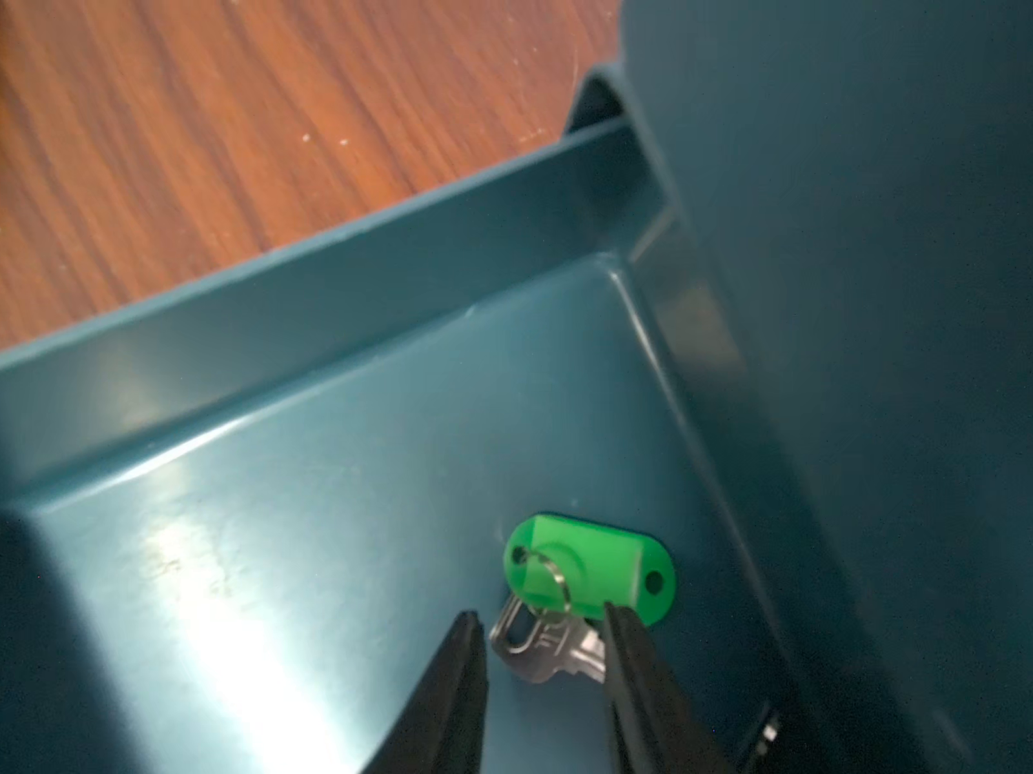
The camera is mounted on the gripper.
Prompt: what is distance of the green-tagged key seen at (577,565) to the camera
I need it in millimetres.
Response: 123 mm

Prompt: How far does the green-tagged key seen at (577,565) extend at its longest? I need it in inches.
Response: 2.0 in

